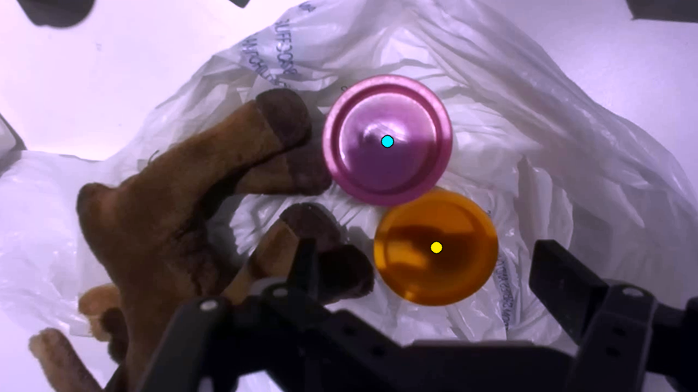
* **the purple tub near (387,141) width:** 51 mm
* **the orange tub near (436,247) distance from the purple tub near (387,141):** 52 mm
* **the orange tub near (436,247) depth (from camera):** 175 mm
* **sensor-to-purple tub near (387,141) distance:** 161 mm
